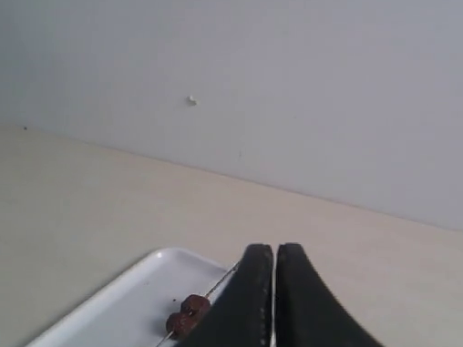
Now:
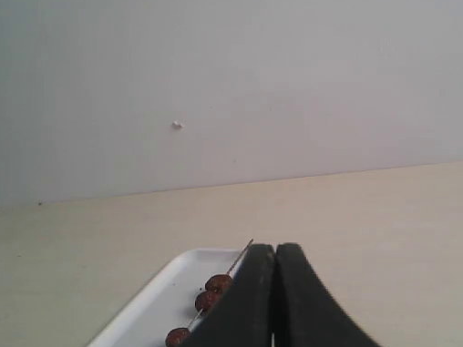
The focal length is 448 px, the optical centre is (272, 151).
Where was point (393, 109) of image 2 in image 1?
[420, 164]
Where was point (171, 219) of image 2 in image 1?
[160, 198]
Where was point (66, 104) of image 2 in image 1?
[83, 40]
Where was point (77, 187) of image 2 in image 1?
[70, 125]
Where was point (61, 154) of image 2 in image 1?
[62, 88]
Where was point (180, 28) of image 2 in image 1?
[227, 6]
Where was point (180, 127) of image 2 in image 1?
[194, 103]
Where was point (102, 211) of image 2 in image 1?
[89, 162]
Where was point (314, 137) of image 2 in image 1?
[331, 162]
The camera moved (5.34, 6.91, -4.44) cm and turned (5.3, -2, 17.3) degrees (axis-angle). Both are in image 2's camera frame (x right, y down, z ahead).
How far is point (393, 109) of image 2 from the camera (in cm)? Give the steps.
Match in image 1: (420, 164)
Lens distortion: small
With the camera's turn undone = (420, 164) rotated by (-5.3, 2, -17.3) degrees = (441, 158)
Shift in y = 158 - 109 = 49 px
Pixels from centre = 158 - 151 = 7 px
Depth = (focal length × move down - pixels from centre × move ahead) / shift = (448 × 6.91 - 7 × (-4.44)) / 49 = (3095.68 - (-31.08)) / 49 = 3126.76 / 49 = 63.8 cm
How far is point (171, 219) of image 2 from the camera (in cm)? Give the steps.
Match in image 1: (160, 198)
Lens distortion: small
With the camera's turn undone = (160, 198) rotated by (-5.3, 2, -17.3) degrees = (200, 269)
Shift in y = 269 - 219 = 50 px
Pixels from centre = 269 - 151 = 118 px
Depth = (focal length × move down - pixels from centre × move ahead) / shift = (448 × 6.91 - 118 × (-4.44)) / 50 = (3095.68 - (-523.92)) / 50 = 3619.6 / 50 = 72.4 cm
